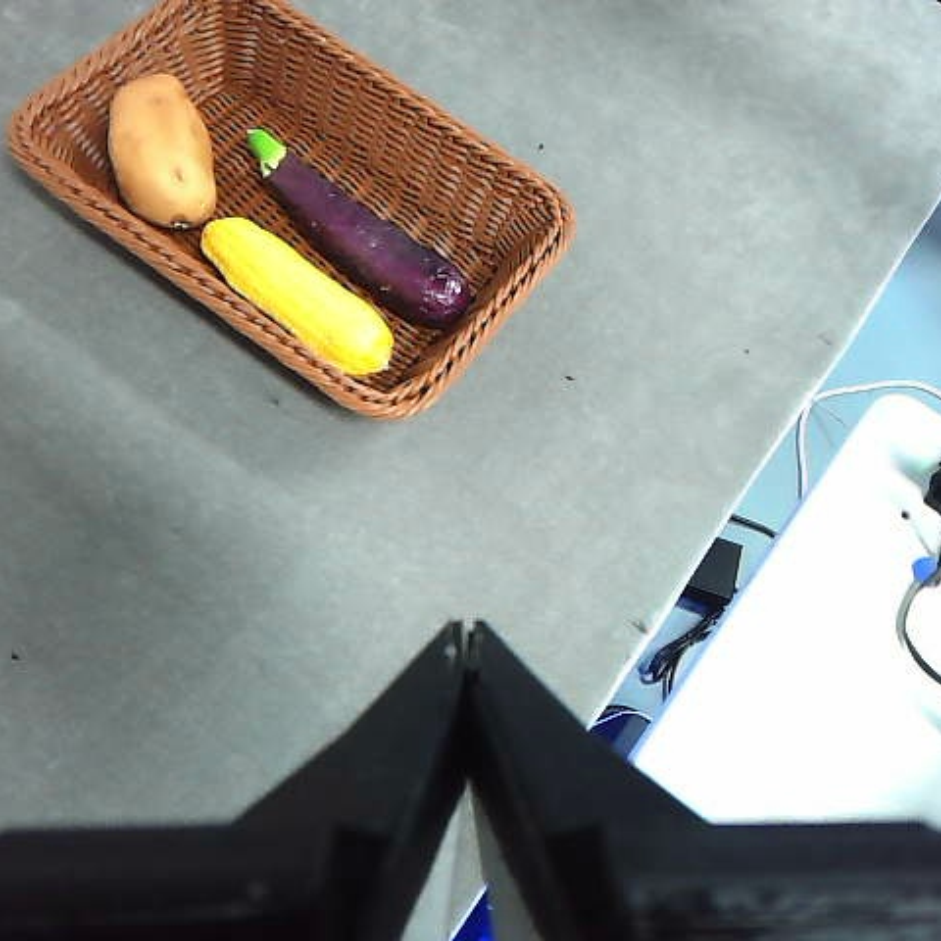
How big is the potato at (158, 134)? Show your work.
True span ≈ 9.1 cm
Edge pixels: (151, 75), (170, 227)
Span in pixels = √((170 - 151)² + (227 - 75)²) = 153 px
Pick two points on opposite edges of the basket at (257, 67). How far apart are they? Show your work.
True span ≈ 28.9 cm
Edge pixels: (101, 47), (496, 330)
Span in pixels = √((496 - 101)² + (330 - 47)²) = 486 px
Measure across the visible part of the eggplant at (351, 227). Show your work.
True span ≈ 3.8 cm
Edge pixels: (330, 259), (366, 208)
Span in pixels = √((366 - 330)² + (259 - 208)²) = 62 px
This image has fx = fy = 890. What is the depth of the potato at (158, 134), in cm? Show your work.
Distance = focal length × true span / span in pixels = 890 × 9.1 / 153 = 52.9 cm
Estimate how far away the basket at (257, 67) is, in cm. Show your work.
Distance = focal length × true span / span in pixels = 890 × 28.9 / 486 = 52.9 cm
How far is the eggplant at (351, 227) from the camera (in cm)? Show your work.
Distance = focal length × true span / span in pixels = 890 × 3.8 / 62 = 54.5 cm
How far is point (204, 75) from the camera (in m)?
0.583
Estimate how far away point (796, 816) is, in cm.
47.9
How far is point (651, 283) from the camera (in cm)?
60.0
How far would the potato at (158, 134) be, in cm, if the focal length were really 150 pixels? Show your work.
Distance = focal length × true span / span in pixels = 150 × 9.1 / 153 = 8.9 cm
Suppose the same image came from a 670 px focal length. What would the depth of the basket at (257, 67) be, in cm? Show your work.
Distance = focal length × true span / span in pixels = 670 × 28.9 / 486 = 39.8 cm
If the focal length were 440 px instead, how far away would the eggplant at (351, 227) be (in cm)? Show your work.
Distance = focal length × true span / span in pixels = 440 × 3.8 / 62 = 27.0 cm
